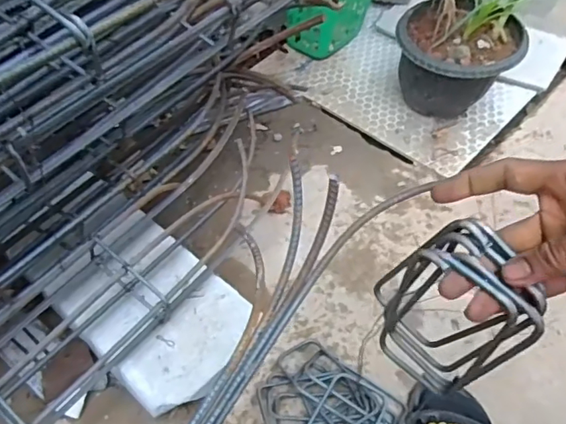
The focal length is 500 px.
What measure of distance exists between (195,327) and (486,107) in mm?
760

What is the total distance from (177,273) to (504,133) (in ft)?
2.416

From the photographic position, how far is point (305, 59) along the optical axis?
46.39 inches

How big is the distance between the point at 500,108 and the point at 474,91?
0.102 metres

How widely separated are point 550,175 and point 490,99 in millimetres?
836

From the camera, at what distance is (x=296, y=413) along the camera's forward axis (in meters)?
0.683

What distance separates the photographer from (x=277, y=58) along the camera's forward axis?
117.5cm

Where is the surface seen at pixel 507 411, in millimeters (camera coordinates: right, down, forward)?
(302, 281, 724)

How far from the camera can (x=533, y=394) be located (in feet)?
2.441

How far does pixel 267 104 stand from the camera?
1.071 meters

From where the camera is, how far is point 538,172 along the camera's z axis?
1.147 feet

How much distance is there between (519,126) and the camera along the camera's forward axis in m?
1.123

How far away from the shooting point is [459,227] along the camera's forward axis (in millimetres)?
360

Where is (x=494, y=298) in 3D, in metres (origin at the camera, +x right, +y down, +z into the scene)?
(0.131, 0.059, 0.345)

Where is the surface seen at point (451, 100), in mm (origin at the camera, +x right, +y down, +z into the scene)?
(287, -190, 1009)

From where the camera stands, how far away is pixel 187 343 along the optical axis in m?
0.643

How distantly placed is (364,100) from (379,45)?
16.9cm
